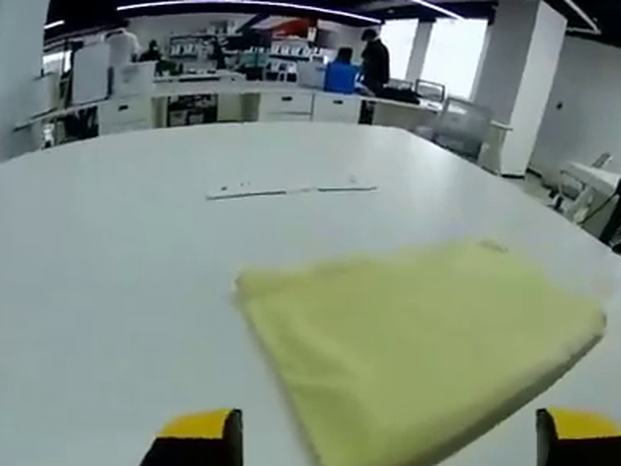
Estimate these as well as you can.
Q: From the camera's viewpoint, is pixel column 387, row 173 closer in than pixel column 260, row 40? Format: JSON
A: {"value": true}
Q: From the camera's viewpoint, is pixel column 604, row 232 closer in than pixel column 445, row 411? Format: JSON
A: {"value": false}
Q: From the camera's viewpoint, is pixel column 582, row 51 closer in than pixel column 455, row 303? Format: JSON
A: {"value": false}
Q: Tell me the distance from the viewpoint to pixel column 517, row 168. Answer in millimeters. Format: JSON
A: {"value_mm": 4065}
